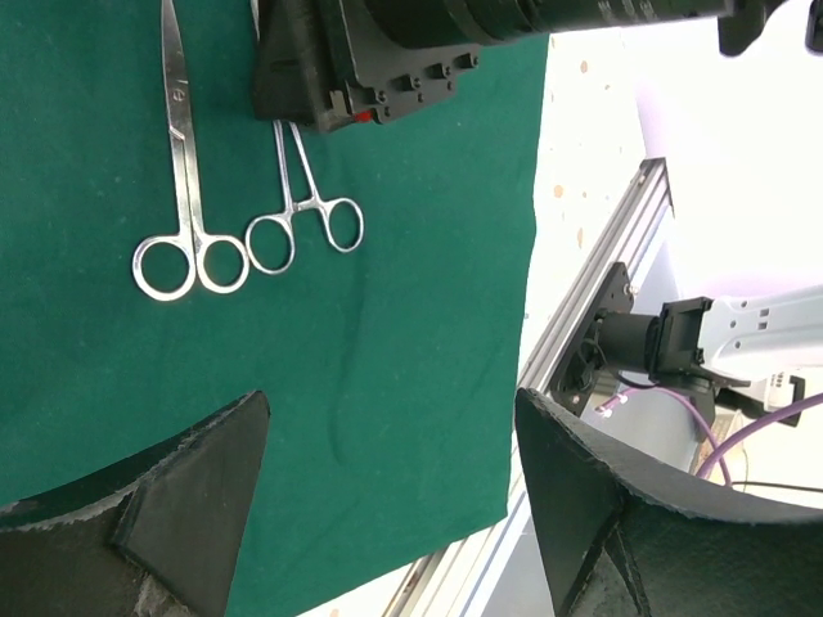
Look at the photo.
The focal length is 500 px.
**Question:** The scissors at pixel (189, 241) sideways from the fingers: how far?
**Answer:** left: 3.8 in

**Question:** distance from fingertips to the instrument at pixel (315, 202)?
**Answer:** 6.3 in

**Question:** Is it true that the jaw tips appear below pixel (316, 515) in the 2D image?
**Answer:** no

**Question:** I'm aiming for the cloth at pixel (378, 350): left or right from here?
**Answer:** left

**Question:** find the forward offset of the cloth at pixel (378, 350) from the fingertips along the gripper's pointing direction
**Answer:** 4.5 in

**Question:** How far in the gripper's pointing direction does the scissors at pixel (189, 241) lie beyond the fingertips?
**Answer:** 3.8 in

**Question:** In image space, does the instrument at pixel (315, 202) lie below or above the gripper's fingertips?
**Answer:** above

